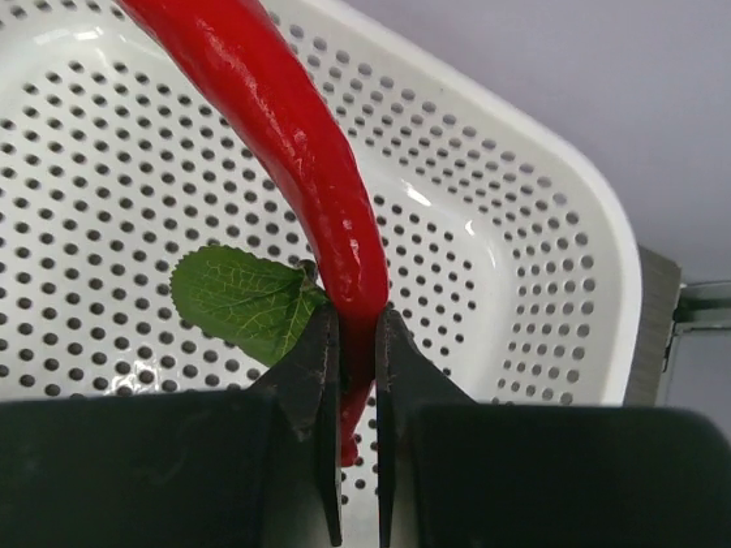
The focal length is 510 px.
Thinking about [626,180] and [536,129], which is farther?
[626,180]

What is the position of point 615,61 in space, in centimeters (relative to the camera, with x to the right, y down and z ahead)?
(10.3, -8.8, 20.5)

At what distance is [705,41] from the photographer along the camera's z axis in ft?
0.591

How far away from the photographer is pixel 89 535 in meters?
0.030

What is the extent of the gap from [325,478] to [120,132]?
24.9 cm

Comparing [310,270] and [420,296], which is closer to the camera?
[310,270]

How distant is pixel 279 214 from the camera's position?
0.933 ft

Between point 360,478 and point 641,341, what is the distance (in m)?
0.220

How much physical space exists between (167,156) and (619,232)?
0.238 meters

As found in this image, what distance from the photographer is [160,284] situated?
10.39 inches

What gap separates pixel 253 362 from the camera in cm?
27.3

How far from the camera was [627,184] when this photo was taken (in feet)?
0.958

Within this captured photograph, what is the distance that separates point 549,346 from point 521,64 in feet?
0.485

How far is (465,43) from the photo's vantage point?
0.742ft

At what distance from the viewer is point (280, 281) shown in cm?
14.9

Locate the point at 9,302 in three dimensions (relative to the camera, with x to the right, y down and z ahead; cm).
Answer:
(-17.1, 1.4, 24.5)

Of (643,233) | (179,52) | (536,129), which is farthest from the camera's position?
(643,233)

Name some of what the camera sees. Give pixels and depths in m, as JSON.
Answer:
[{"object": "green leaf", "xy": [241, 302], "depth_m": 0.149}, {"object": "red chili", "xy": [293, 130], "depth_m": 0.121}]
